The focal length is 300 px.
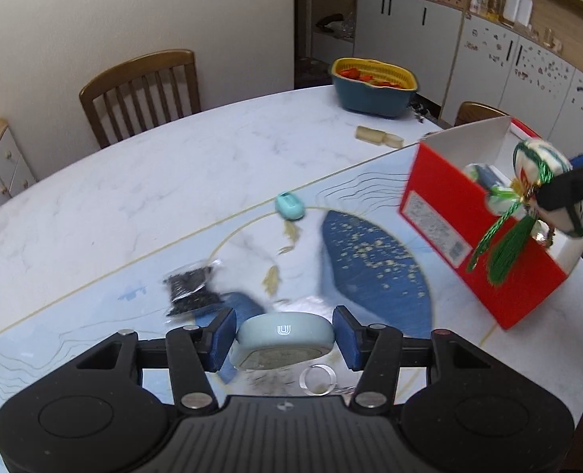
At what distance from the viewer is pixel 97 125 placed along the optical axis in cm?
85.7

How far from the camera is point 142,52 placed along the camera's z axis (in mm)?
867

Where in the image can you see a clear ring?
[318,378]

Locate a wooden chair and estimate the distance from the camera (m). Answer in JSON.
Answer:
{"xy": [141, 93], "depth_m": 0.944}

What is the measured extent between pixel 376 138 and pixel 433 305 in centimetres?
29.9

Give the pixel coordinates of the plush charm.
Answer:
(534,176)

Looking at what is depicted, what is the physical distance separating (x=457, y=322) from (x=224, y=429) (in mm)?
295

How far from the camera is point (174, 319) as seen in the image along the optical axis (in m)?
0.272

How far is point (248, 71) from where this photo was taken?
119.6cm

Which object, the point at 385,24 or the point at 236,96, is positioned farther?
the point at 385,24

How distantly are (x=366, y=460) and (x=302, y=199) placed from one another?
35.1 centimetres

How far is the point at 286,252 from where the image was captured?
327mm

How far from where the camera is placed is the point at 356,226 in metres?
0.353

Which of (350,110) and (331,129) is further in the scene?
(350,110)

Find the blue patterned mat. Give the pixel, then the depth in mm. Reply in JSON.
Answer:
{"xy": [367, 255], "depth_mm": 325}

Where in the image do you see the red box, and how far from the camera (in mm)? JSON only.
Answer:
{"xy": [446, 216], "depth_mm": 293}

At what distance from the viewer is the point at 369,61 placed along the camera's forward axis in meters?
0.571

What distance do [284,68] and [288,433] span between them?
150.4 centimetres

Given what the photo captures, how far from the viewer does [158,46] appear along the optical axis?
89.2cm

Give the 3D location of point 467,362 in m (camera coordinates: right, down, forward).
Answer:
(0.055, 0.039, 0.075)

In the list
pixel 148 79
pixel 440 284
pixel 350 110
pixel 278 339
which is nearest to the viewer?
pixel 278 339

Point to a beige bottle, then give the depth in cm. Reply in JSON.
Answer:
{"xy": [379, 136], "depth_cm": 46.8}

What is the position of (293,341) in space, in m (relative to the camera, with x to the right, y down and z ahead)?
(0.001, 0.047, 0.127)
